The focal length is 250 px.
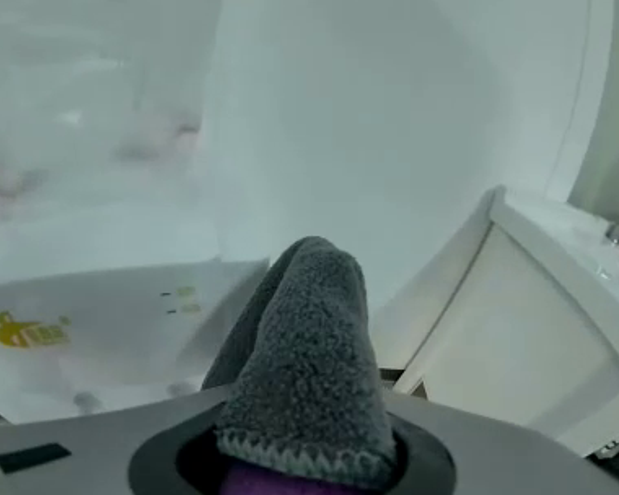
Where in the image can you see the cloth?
[303, 336]

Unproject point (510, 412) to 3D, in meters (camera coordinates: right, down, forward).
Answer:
(0.405, 0.326, 0.354)

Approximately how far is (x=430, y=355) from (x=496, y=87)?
0.72 meters

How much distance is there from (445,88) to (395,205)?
0.820 feet

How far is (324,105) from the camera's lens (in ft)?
1.31

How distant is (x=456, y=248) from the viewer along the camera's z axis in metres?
0.55

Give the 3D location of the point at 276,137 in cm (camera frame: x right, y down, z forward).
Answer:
(-6.0, -20.0, 42.7)

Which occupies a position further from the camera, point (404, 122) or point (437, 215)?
point (437, 215)

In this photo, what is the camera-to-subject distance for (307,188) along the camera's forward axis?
483 mm

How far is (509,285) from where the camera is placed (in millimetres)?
437

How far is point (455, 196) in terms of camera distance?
0.48 metres

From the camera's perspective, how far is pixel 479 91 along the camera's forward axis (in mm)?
377

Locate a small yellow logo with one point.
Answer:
[30, 324]

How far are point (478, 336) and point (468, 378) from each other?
11.5 cm

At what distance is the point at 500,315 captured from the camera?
450 mm

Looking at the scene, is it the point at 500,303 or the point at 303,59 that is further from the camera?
the point at 500,303

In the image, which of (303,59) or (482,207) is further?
(482,207)

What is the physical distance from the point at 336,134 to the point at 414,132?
15.0 cm

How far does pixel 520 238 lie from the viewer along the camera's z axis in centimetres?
39.0
